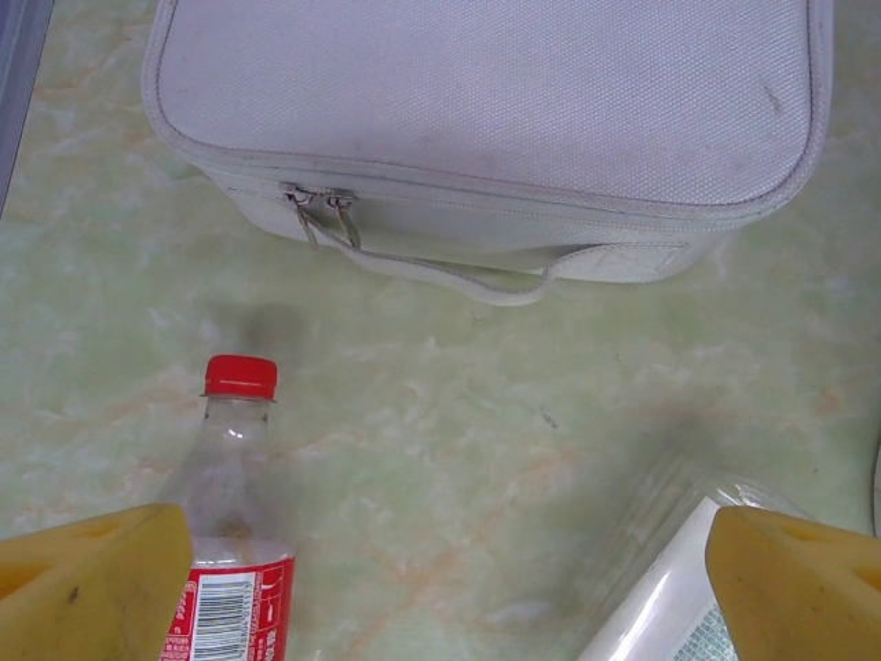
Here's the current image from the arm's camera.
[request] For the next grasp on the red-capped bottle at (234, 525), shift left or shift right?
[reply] left
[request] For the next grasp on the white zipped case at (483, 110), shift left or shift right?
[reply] right
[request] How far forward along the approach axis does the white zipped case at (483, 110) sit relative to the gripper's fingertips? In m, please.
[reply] 0.140
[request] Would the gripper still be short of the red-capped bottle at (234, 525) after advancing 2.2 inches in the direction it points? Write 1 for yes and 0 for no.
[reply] 1
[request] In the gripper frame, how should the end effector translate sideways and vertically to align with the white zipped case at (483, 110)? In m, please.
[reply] right: 0.012; up: 0.047
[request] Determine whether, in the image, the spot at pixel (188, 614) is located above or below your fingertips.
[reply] below
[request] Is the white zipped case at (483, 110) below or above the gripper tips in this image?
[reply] above
